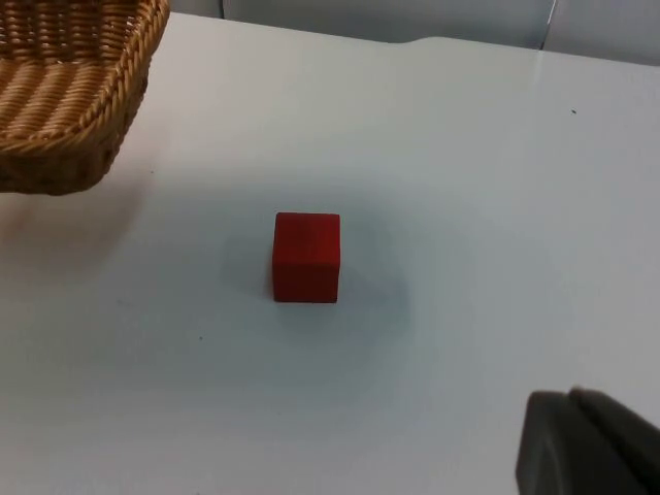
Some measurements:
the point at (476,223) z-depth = 21.5 in
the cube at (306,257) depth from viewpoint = 17.6 in
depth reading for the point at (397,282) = 19.6 in
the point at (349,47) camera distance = 29.1 in
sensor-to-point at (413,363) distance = 17.6 in
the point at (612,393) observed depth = 17.1 in
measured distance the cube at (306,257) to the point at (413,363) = 4.2 in
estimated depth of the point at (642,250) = 20.9 in
